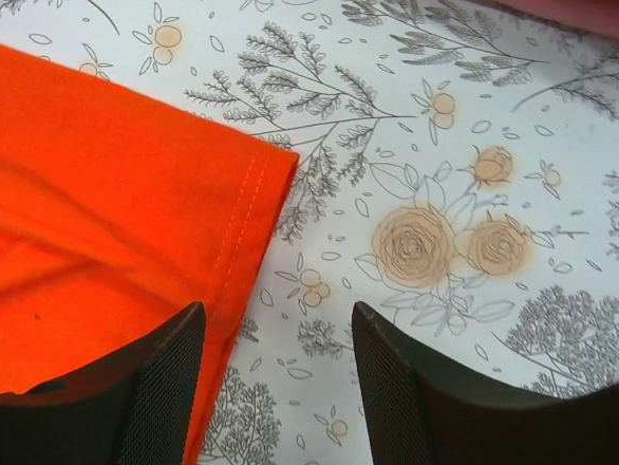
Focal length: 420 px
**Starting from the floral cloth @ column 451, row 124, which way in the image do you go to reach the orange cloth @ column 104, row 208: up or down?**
Down

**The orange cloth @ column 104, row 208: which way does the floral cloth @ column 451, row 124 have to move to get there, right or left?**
Left

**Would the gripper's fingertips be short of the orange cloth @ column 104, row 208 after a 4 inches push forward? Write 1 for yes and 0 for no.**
0

